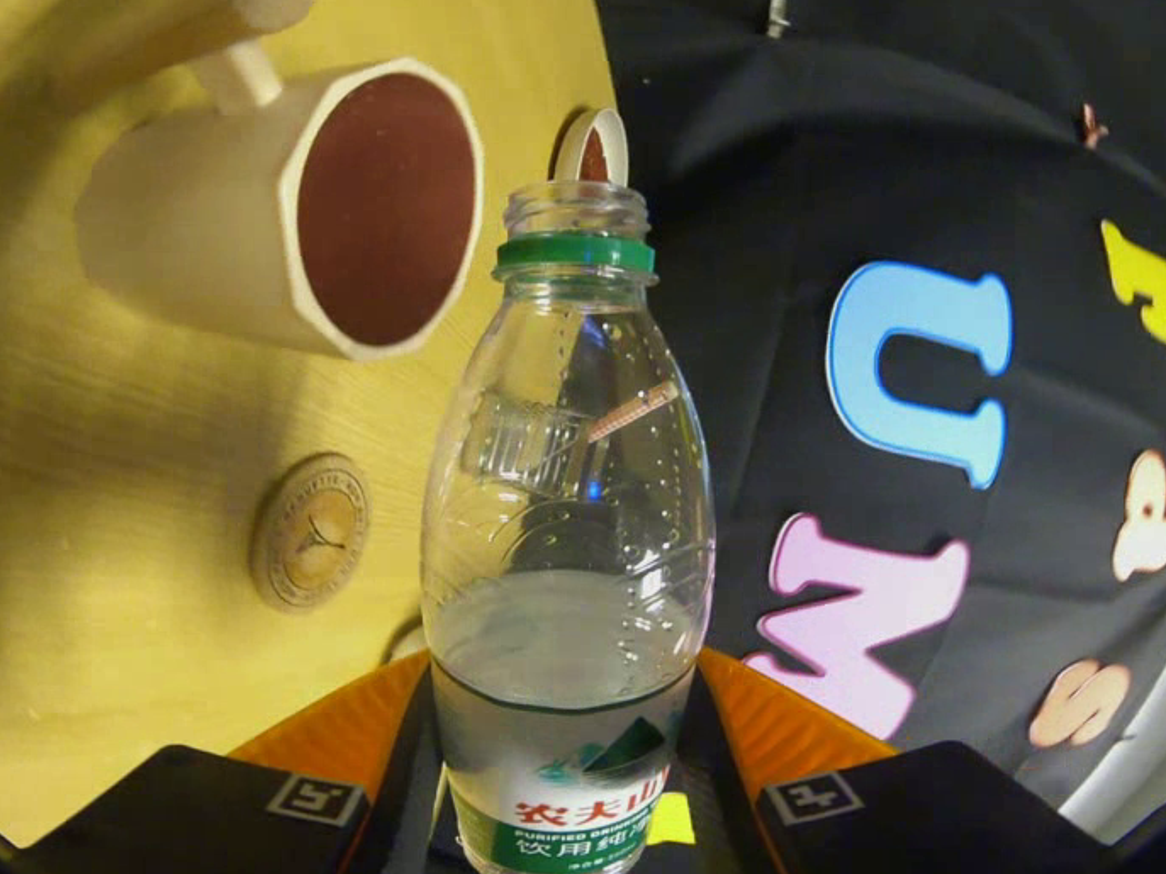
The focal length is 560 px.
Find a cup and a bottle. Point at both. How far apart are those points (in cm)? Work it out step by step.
Cup: at (285, 202), depth ≈ 6.4 cm
Bottle: at (564, 564), depth ≈ 9.5 cm
Difference in the image plane ≈ 7.4 cm
Depth difference = 9.5 - 6.4 = 3.1 cm
Straight-line distance = √(difference in the image plane² + depth difference²) = √(7.4² + 3.1²) = 8.0 cm
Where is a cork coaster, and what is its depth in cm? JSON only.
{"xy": [316, 516], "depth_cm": 26.0}
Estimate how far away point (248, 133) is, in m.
0.06
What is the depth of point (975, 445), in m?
0.60
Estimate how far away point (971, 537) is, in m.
0.58
